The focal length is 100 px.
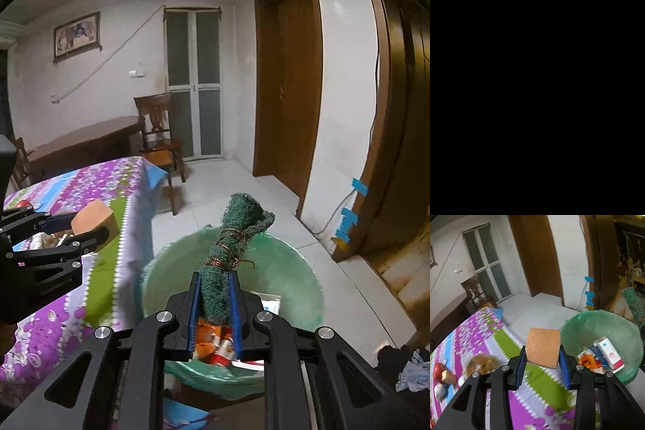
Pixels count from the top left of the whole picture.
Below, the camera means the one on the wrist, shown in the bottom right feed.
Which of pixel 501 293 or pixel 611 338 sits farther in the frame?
pixel 501 293

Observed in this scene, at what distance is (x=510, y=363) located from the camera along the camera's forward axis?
0.282 ft

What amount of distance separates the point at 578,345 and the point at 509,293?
8.345ft

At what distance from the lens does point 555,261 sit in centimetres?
119.4

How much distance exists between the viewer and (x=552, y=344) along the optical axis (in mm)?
108

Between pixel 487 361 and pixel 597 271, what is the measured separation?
51.24 inches

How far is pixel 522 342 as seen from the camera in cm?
26.7

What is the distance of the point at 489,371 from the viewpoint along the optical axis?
7.16 inches

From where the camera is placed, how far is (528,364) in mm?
209

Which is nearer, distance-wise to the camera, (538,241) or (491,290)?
(538,241)

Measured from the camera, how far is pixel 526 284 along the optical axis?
83.42 inches

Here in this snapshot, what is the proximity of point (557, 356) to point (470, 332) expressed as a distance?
435mm

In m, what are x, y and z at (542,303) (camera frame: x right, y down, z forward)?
(0.089, -0.347, 1.868)

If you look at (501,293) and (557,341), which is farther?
(501,293)

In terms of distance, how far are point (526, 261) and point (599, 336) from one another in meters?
1.961

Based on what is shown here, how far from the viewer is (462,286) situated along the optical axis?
5.197ft

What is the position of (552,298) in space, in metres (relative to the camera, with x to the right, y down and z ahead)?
(0.302, -0.474, 1.928)
